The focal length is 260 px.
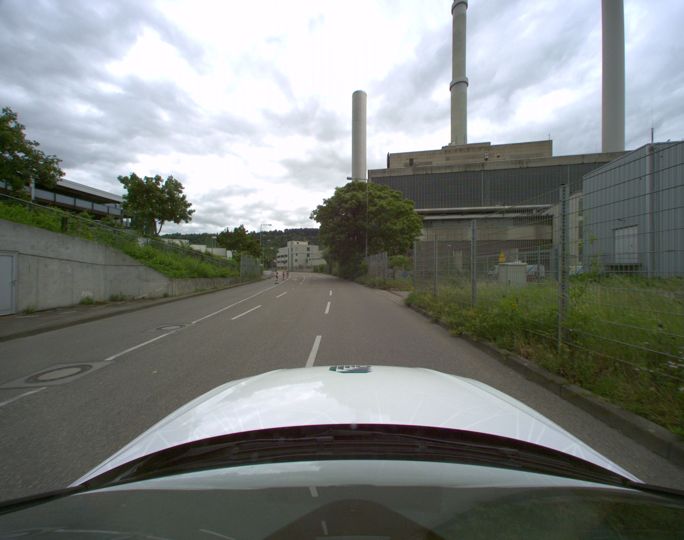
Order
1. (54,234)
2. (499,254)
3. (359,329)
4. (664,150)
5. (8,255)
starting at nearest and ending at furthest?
(664,150), (499,254), (359,329), (8,255), (54,234)

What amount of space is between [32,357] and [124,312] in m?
5.30

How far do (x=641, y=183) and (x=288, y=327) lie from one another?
6.77m

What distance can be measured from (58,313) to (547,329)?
14202 mm

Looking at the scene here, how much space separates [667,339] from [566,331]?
1059 mm

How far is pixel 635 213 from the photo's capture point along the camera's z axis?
2.79 m

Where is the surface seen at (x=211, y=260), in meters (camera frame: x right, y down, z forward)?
(-14.08, -0.78, 26.58)

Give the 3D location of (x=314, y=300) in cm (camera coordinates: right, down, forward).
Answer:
(-160, 157, 1282)

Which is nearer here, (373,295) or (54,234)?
(54,234)

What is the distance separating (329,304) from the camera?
1128 cm

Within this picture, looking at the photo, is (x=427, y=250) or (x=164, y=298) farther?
(x=164, y=298)

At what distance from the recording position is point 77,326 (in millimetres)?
7788

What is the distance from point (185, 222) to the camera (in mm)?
22209

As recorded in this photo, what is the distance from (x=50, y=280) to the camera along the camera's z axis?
9.37 meters

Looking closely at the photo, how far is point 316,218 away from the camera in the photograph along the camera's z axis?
99.5ft

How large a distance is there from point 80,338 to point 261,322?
4.27 metres

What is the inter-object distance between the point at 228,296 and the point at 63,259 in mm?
7050

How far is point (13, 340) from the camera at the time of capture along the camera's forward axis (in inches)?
241

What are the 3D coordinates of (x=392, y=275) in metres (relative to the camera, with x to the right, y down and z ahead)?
(3.82, 0.57, 21.32)

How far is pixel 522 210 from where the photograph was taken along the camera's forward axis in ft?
14.8

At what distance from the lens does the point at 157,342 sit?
577 cm

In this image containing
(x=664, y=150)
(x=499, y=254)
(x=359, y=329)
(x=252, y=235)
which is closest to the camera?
(x=664, y=150)

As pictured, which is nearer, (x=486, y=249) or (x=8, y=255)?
(x=486, y=249)
